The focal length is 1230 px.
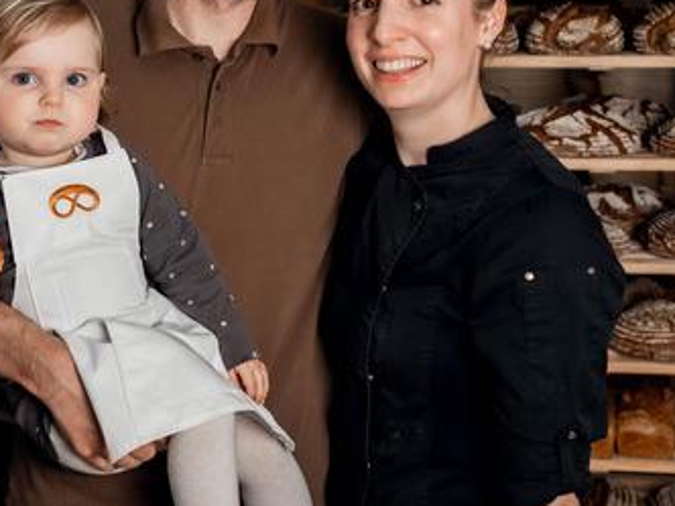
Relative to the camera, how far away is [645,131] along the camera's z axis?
3150 millimetres

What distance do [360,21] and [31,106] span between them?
1.46ft

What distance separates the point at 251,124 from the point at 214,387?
1.30ft

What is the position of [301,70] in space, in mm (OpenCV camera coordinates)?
(-53, -271, 1811)

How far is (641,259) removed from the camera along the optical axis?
297 centimetres

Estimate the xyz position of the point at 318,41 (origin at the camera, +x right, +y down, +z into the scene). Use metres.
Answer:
(-0.03, -0.32, 1.86)

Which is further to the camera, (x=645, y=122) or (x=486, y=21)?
(x=645, y=122)

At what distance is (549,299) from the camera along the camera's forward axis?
149 cm

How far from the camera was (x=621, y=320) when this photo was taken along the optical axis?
3.04 m

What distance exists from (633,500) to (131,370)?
192cm

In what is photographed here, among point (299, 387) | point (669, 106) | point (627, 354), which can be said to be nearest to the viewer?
point (299, 387)

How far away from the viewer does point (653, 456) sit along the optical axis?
3022 mm

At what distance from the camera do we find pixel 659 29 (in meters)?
3.04

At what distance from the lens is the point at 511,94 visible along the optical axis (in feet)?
11.9

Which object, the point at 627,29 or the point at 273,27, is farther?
the point at 627,29

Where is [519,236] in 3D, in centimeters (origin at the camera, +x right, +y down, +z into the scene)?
(22, -2, 152)

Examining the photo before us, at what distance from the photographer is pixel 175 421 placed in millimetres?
1566

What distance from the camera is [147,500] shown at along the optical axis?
1728 millimetres

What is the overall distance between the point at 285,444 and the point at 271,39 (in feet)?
1.91

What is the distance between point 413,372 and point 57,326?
0.47 meters

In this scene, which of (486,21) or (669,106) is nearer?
(486,21)

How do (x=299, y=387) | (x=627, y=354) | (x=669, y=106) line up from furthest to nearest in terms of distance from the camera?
1. (x=669, y=106)
2. (x=627, y=354)
3. (x=299, y=387)

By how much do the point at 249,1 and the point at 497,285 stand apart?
598mm
